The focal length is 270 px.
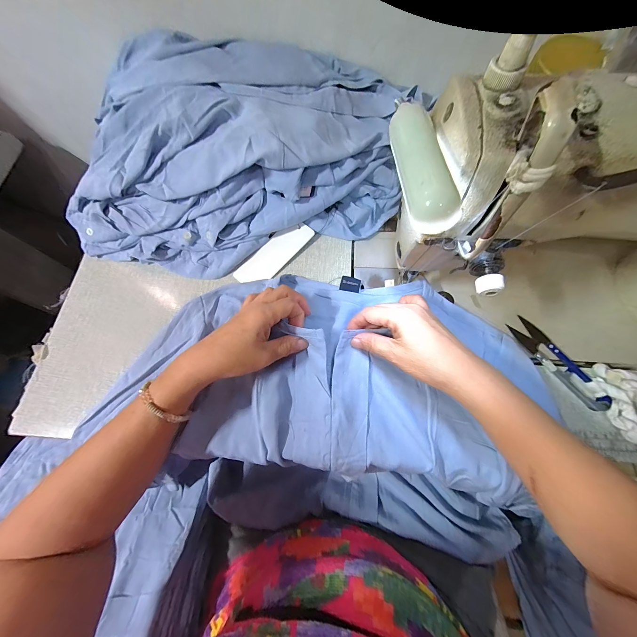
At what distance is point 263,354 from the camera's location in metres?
0.267

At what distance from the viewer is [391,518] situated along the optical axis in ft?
1.248

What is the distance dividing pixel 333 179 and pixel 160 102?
26.0cm

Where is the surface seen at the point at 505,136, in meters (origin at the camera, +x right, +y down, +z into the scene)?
(0.098, -0.095, 0.141)

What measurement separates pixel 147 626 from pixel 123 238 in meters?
0.468

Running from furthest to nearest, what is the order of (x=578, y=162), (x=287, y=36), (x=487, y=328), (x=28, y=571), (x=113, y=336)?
(x=287, y=36) > (x=113, y=336) > (x=487, y=328) > (x=28, y=571) > (x=578, y=162)

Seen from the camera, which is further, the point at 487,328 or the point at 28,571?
the point at 487,328

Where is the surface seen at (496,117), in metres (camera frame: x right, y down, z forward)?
(0.094, -0.105, 0.142)

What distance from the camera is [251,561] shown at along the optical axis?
362 millimetres

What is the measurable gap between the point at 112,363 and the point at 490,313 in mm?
468

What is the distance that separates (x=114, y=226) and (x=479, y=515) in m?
0.654

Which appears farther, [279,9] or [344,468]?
[279,9]

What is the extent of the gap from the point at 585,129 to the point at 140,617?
0.570 metres

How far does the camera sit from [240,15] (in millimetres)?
373

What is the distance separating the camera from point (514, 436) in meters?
0.218

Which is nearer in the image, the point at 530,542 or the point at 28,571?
the point at 28,571

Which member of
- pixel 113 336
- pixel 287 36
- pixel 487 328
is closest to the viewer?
pixel 487 328

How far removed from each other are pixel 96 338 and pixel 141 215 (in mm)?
174

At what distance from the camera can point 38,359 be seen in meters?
0.332

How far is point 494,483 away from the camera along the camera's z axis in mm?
271

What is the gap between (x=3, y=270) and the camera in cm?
54.6

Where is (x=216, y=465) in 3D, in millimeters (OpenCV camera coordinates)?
(-156, 225, 413)

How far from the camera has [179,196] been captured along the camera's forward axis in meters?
0.364
